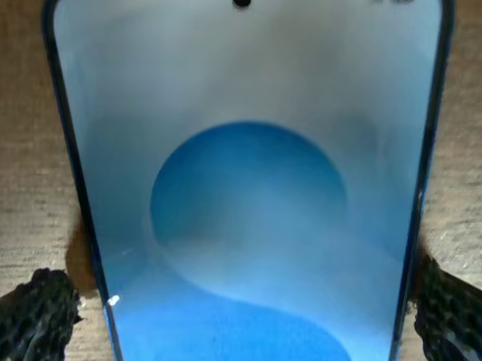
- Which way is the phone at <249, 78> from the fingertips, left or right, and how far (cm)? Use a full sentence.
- The lateral shift required before the jaws line up with the phone at <249, 78> is 0.1 centimeters right.
